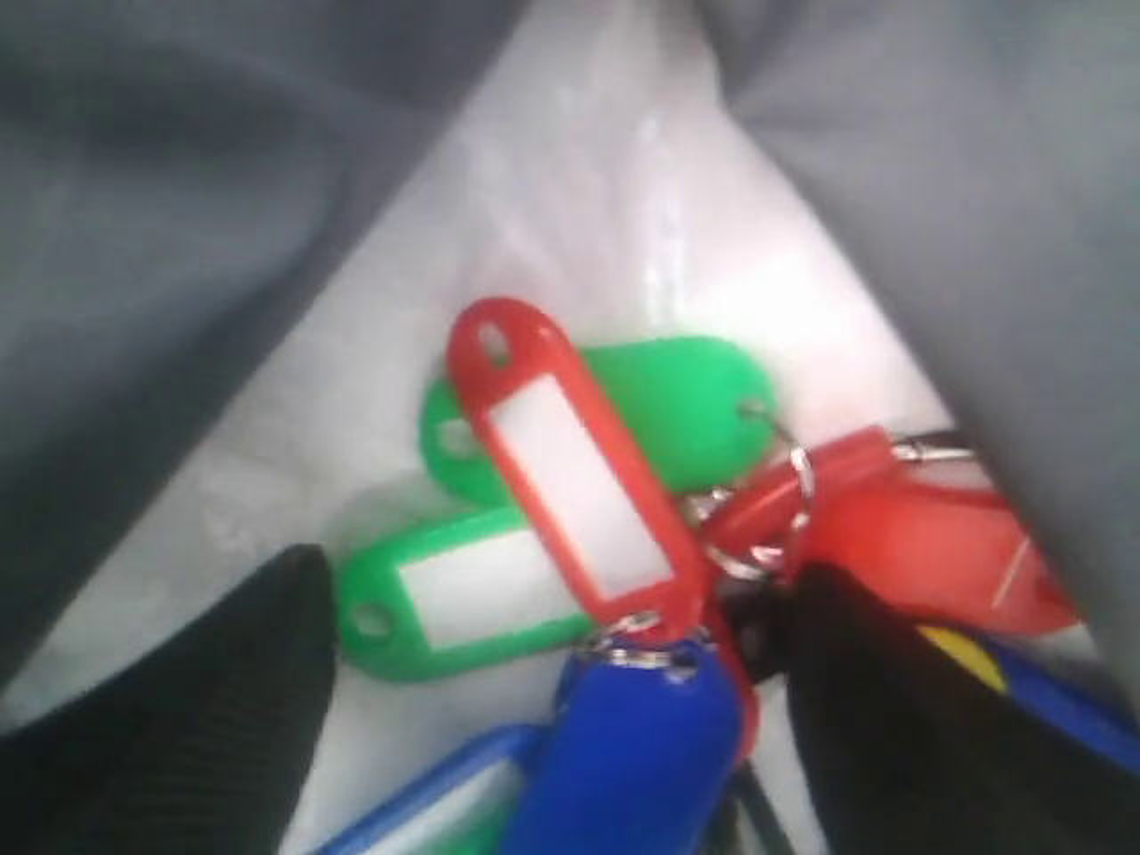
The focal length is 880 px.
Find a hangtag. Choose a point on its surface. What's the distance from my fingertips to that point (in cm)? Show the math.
Where the fingertips would meet: at (563, 621), depth ~ 12.0 cm
Hangtag: at (627, 553), depth ~ 11.3 cm
Ahead = object depth - fingertip depth = 11.3 - 12.0 = -0.7 cm
Right of the fingertips ~ 0.8 cm
Down from the fingertips ~ -1.1 cm
Straight-line distance = sqrt(ahead**2 + right**2 + down**2) = sqrt((-0.7)**2 + 0.8**2 + (-1.1)**2) = 1.5 cm
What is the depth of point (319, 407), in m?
0.119
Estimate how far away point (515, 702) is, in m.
0.124
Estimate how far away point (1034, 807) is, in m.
0.067
